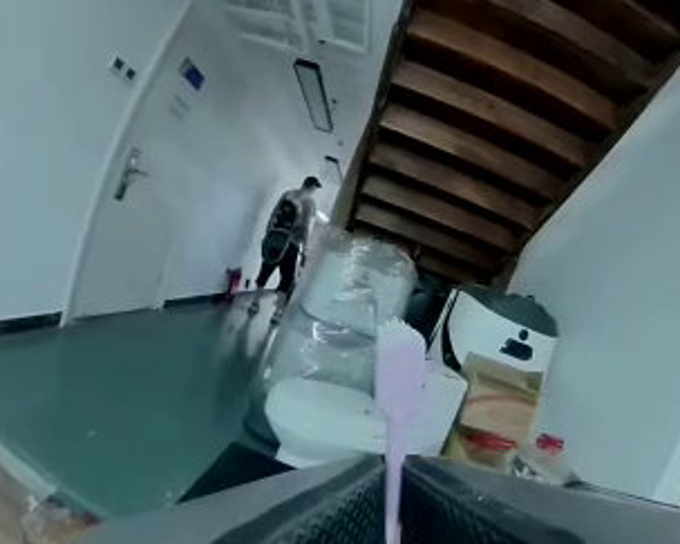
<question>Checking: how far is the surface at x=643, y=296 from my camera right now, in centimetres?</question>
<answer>110.6</answer>
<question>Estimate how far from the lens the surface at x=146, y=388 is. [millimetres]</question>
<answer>1715</answer>
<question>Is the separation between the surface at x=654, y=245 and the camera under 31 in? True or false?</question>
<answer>false</answer>
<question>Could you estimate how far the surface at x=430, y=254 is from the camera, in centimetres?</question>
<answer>276.2</answer>
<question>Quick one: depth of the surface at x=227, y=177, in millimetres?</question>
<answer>3378</answer>
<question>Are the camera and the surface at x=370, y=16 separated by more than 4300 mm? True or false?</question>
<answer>false</answer>
